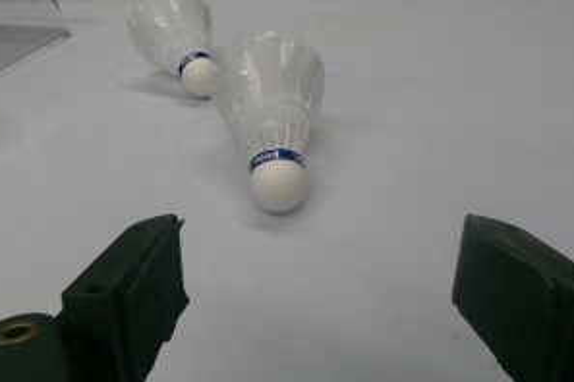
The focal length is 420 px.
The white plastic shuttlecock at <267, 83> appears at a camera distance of 0.19 m.
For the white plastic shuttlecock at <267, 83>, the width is 0.04 m.
